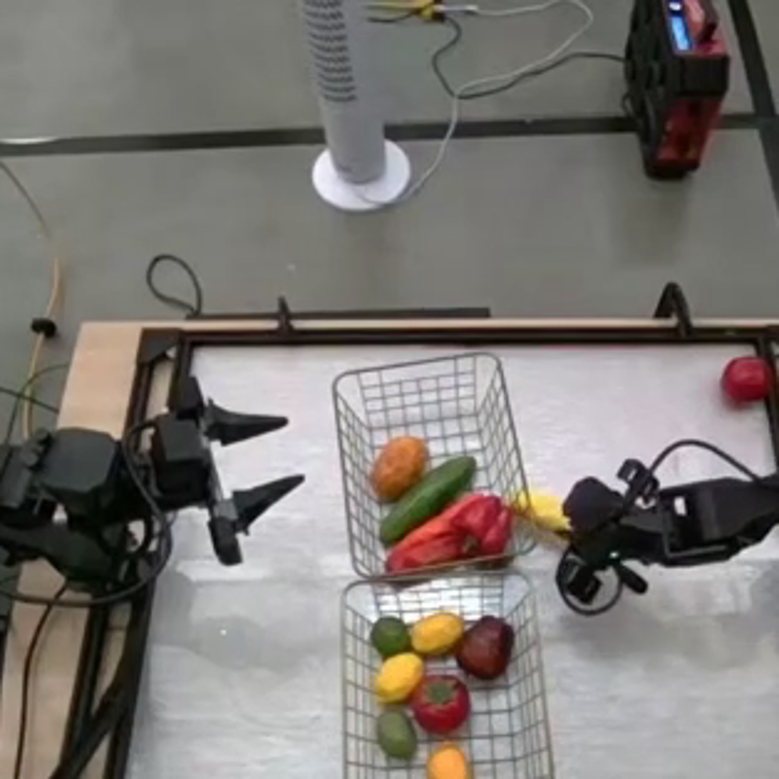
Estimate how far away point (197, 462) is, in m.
0.691
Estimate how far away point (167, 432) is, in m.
0.687
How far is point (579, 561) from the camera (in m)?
0.910
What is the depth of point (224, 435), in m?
0.789
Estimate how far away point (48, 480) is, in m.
0.639
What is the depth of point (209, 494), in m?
0.750
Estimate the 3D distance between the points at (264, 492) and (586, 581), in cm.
38.6
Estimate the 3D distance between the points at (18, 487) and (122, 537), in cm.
23.2
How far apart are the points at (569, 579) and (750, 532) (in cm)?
21.7
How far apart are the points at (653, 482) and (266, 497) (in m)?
0.470
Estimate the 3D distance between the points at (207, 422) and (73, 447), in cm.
14.5
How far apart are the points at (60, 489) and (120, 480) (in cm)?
5.7
